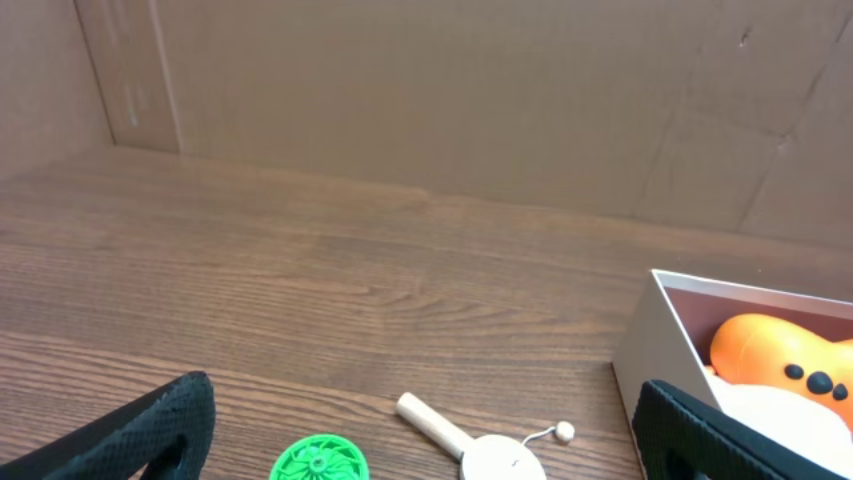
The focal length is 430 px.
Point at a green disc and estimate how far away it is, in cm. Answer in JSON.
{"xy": [324, 458], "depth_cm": 23.3}
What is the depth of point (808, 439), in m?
0.22
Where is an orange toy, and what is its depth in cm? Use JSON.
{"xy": [768, 352], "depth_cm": 28.4}
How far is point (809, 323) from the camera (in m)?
0.31
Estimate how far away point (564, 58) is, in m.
0.52
